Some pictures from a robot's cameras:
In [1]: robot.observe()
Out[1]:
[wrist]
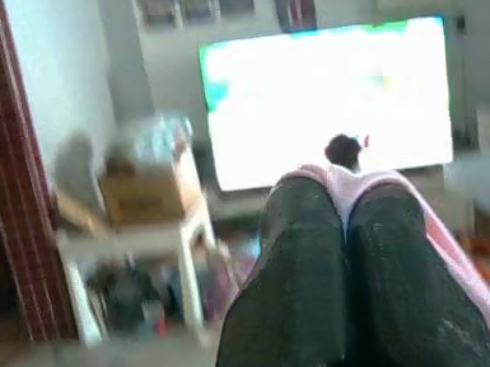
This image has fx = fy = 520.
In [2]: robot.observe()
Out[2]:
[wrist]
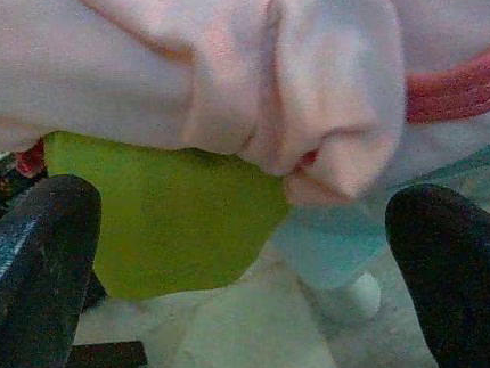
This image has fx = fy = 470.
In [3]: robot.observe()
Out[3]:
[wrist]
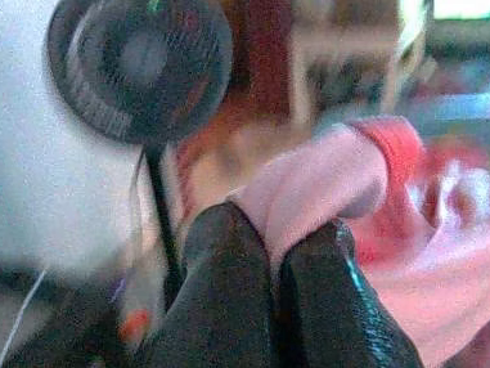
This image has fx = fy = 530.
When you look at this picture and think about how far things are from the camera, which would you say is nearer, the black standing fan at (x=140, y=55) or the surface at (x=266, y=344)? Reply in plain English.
I'd say the surface at (x=266, y=344).
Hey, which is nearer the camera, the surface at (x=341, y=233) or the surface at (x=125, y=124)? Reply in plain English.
Pretty sure it's the surface at (x=341, y=233).
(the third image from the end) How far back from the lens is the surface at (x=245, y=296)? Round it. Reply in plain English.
About 7cm.
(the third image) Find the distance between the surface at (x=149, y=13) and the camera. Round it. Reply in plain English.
Around 76cm.
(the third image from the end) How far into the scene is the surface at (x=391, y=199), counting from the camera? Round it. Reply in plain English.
Maybe 8cm.
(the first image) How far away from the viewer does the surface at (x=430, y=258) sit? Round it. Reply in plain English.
Maybe 7cm.
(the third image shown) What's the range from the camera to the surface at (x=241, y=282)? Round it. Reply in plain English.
Somewhere near 7cm.
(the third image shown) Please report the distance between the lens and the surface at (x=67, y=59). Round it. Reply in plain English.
Roughly 72cm from the viewpoint.
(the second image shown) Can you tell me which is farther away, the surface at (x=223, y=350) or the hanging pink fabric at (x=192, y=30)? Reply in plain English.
The surface at (x=223, y=350) is the more distant one.
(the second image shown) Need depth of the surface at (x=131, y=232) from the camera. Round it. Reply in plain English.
Close to 16cm.
